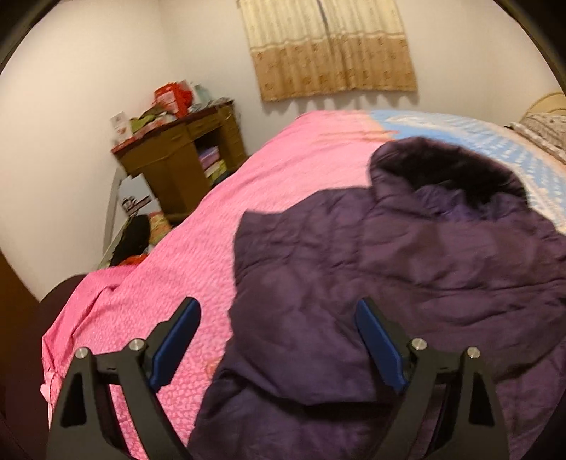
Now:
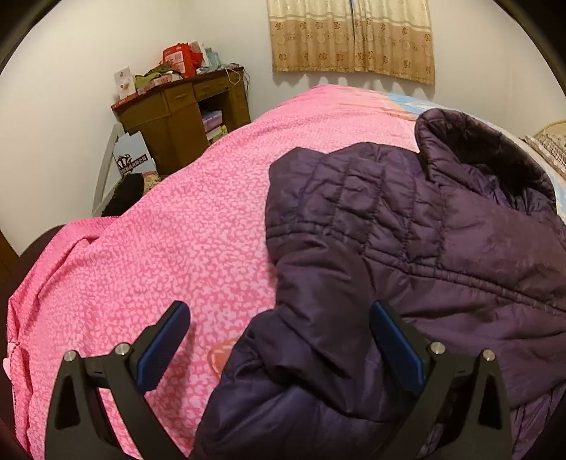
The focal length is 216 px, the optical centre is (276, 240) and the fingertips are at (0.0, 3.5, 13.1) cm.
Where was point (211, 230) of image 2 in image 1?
[205, 280]
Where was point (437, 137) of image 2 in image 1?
[390, 172]
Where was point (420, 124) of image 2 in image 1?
[372, 163]
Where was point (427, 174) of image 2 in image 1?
[377, 212]
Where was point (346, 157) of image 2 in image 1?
[301, 210]
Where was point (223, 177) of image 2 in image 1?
[213, 234]
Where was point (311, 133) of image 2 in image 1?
[286, 179]
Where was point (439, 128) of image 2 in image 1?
[392, 161]
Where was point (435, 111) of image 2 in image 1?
[387, 147]
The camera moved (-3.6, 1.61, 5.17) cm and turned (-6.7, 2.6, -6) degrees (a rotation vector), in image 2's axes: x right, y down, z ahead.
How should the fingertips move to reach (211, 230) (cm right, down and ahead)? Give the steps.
In image 1: (205, 280)
Lens distortion: too large to triangulate
Estimated depth ≈ 15.9 cm
Right of the camera = (x - centre x) × depth / focal length = (211 - 276) × 15.9 / 216 = -4.8 cm
Down from the camera = (y - centre y) × depth / focal length = (230 - 240) × 15.9 / 216 = -0.7 cm
Offset = (right, down, depth) - fingertips = (-4.8, -0.7, 15.9) - (0.0, 3.5, 13.1) = (-4.8, -4.2, 2.8) cm
Between the fingers? no
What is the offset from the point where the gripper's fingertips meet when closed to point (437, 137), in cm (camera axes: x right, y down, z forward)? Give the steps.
In image 1: (390, 172)
Lens distortion: too large to triangulate
Estimated depth ≈ 15.2 cm
Right of the camera ≈ 16.2 cm
Down from the camera ≈ -10.3 cm
Offset = (right, down, depth) - fingertips = (16.2, -10.3, 15.2) - (0.0, 3.5, 13.1) = (16.2, -13.8, 2.1) cm
Between the fingers? no
